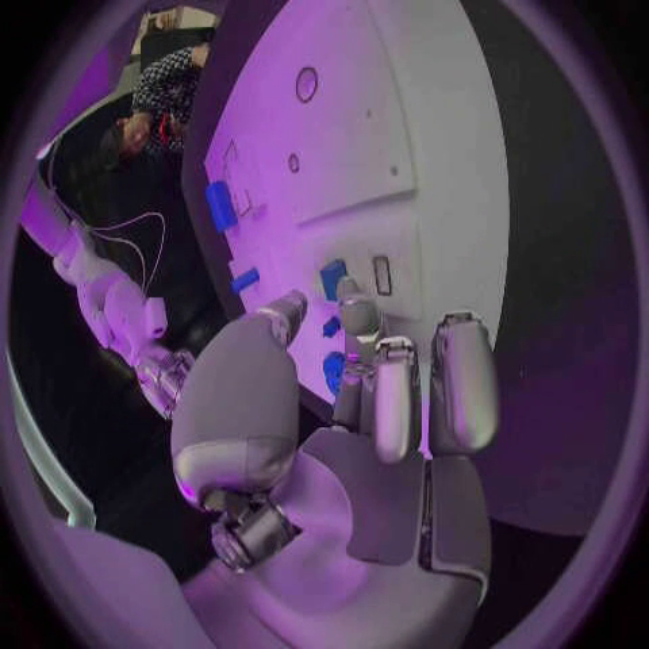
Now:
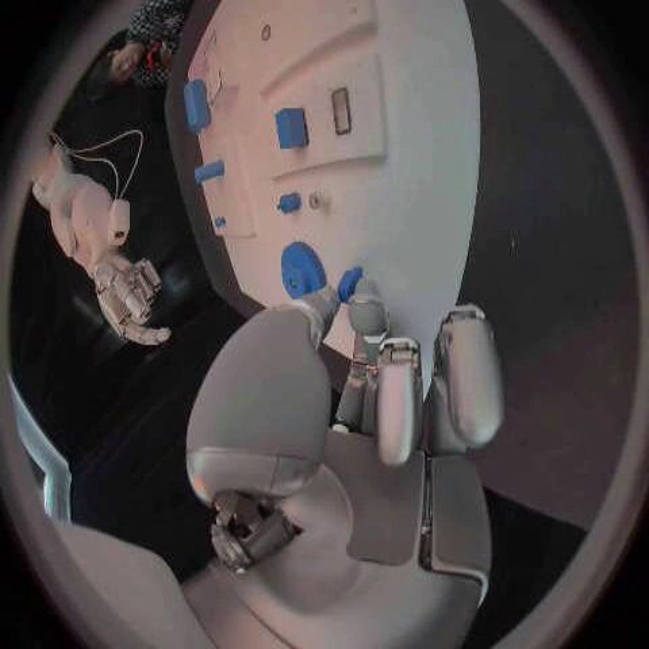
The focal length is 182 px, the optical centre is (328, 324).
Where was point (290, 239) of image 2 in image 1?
[331, 350]
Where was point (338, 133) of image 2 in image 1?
[379, 293]
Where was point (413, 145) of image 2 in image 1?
[444, 311]
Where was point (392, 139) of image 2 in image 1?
[427, 304]
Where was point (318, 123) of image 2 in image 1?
[360, 279]
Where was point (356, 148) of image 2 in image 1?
[396, 309]
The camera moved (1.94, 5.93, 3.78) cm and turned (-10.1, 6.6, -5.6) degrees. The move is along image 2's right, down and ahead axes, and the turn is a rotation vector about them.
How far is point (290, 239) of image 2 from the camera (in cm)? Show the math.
In image 1: (331, 350)
Lens distortion: too large to triangulate
Estimated depth: about 18.9 cm
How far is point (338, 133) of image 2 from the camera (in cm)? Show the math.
In image 1: (379, 293)
Lens distortion: small
With the camera's turn undone = (379, 293) rotated by (10.1, -6.6, 5.6) degrees = (363, 264)
Parallax in y = 264 - 133 = 131 px
Pixels from centre = 264 - 324 = -60 px
Depth = (focal length * move down - pixels from centre * move ahead) / parallax = (182 * 5.93 - (-60) * 3.78) / 131 = (1079.26 - (-226.8)) / 131 = 1306.06 / 131 = 10.0 cm
